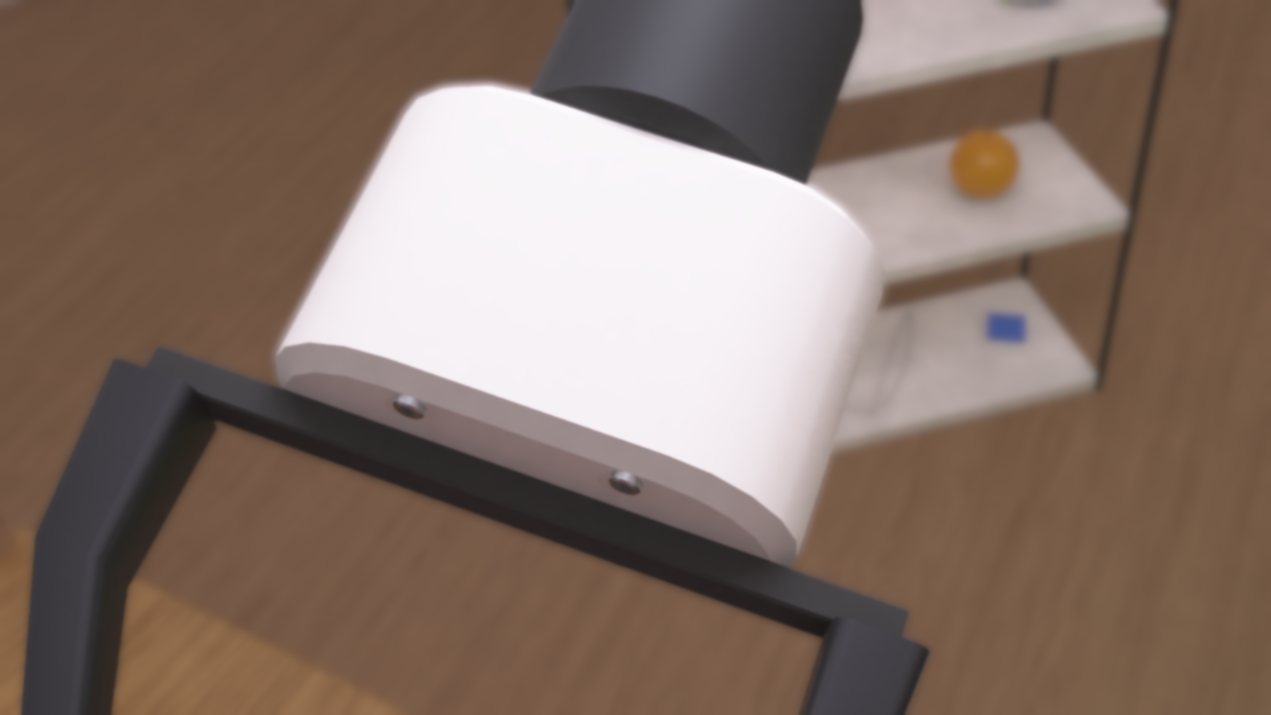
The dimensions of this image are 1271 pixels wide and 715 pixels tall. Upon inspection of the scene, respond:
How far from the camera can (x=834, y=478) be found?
5.503 feet

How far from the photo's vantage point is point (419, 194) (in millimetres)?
222

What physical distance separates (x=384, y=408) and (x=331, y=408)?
1.2 cm

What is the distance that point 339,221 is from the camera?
6.994 feet

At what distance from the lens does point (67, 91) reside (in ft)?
8.127

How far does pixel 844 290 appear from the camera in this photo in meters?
0.224

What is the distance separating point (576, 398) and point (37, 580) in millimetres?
83

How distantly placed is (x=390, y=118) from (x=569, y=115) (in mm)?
2173

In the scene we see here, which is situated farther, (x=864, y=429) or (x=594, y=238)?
(x=864, y=429)

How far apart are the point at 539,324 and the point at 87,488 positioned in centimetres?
7.2

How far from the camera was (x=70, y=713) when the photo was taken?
20.0 centimetres

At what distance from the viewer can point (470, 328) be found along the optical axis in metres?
0.211

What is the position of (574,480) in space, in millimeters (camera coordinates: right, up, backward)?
(-9, -18, -215)

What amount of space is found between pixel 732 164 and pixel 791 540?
0.060m

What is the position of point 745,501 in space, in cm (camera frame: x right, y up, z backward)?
(1.6, -2.1, -20.5)

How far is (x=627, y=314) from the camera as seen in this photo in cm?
21.3

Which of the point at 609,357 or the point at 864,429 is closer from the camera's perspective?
the point at 609,357

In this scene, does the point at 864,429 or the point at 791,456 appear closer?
the point at 791,456

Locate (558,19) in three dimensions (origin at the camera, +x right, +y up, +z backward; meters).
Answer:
(-0.137, 0.601, -2.543)

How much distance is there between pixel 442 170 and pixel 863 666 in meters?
0.099

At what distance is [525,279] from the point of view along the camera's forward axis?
0.215 m
